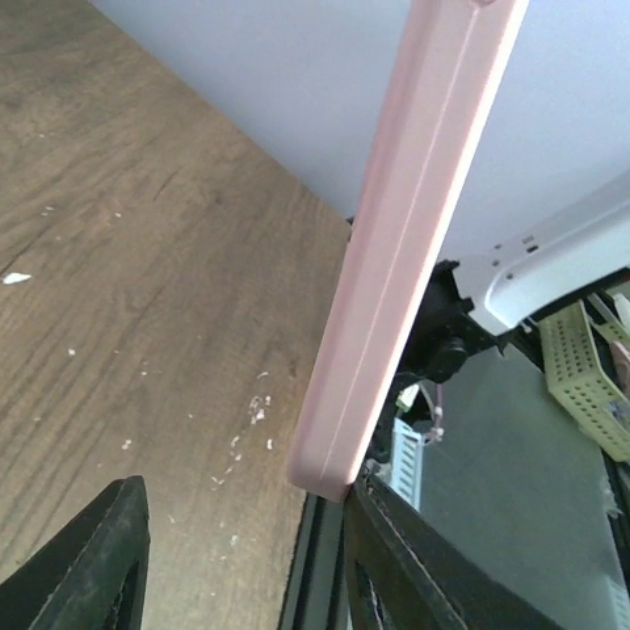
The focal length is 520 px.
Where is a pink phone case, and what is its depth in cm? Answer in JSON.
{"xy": [458, 42], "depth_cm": 6.7}
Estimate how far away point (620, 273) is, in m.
0.382
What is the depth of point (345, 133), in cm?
71.6
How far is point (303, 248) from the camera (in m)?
0.628
